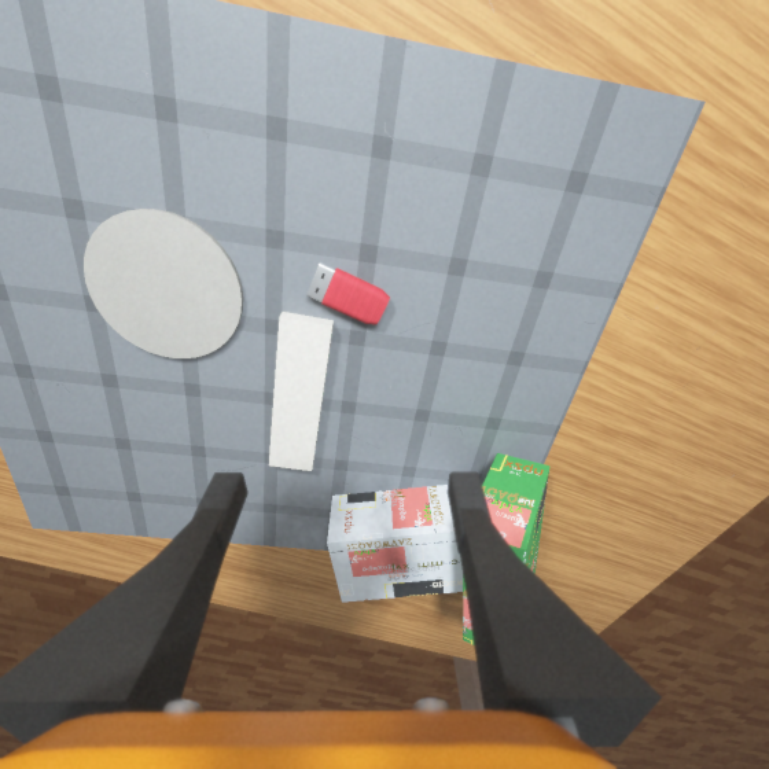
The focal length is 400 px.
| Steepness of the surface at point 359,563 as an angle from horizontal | 0 deg |
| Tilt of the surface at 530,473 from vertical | 0 deg |
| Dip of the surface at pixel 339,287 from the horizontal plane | 1 deg |
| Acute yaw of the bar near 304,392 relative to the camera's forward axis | 14 deg |
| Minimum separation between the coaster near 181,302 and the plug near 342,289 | 3.8 centimeters |
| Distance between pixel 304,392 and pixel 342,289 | 7.2 centimeters |
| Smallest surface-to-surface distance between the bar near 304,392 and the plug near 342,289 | 0.8 centimeters |
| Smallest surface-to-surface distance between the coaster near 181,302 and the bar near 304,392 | 2.3 centimeters |
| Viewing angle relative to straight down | 29 deg |
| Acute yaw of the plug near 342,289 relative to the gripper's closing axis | 26 deg |
